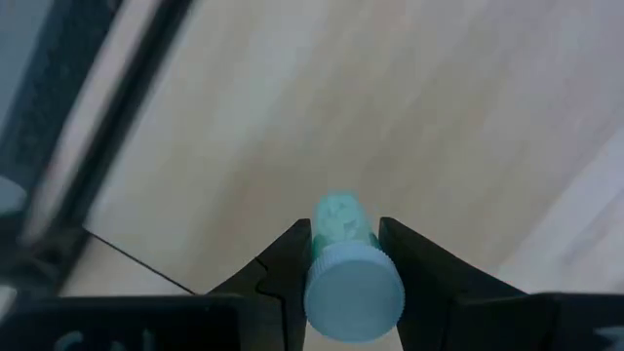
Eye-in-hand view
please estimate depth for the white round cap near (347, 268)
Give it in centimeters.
7.5 cm
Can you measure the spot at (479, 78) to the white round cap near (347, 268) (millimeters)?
130 mm
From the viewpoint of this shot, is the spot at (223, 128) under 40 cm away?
Yes
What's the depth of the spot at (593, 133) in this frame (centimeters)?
16.0 cm
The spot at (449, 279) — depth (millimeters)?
64 mm
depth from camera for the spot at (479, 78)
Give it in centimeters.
15.5 cm
